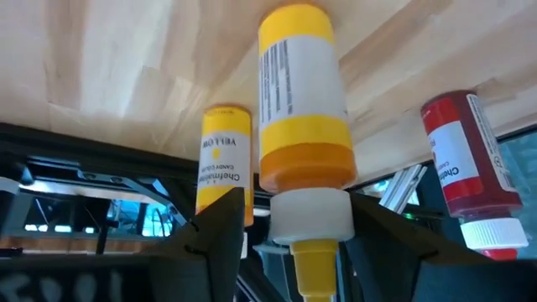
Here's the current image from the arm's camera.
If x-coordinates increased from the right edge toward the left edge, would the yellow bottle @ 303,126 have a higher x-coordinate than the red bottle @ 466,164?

yes

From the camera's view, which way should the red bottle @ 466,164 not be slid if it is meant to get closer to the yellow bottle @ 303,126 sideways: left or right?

right

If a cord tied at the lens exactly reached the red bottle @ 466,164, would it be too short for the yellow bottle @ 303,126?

no

